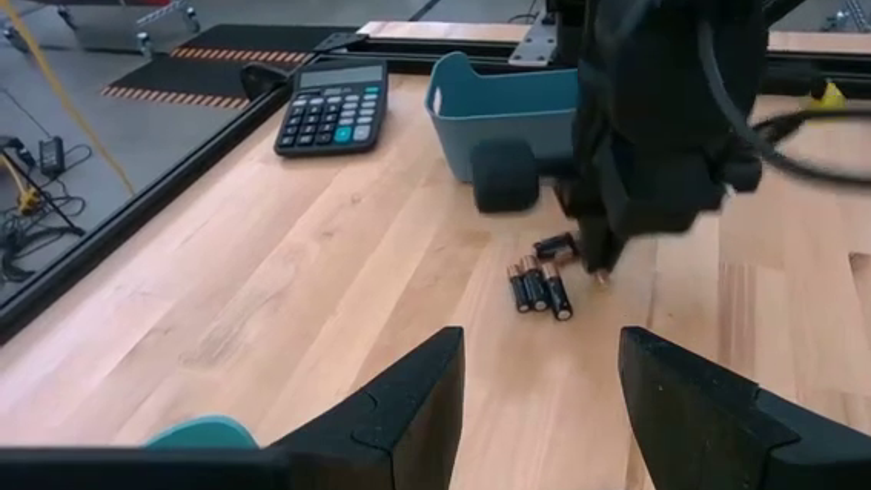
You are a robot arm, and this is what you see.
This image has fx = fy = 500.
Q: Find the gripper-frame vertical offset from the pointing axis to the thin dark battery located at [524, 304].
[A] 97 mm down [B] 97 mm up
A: A
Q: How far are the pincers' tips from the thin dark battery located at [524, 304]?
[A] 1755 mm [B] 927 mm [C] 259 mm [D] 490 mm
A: C
